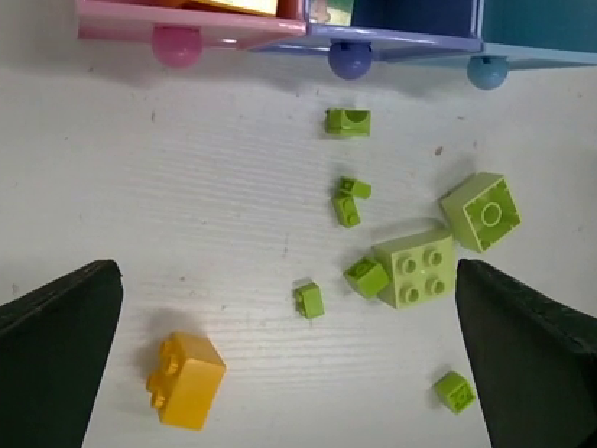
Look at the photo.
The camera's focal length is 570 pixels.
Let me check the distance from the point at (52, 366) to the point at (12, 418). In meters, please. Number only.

0.016

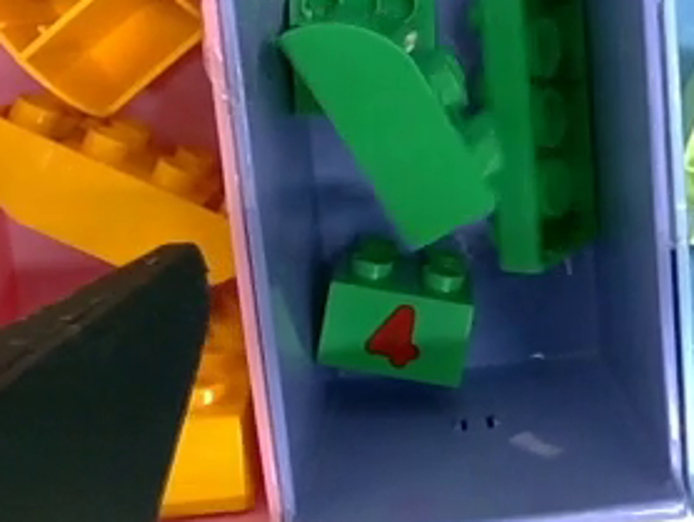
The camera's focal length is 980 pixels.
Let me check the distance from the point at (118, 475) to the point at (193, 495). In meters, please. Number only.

0.068

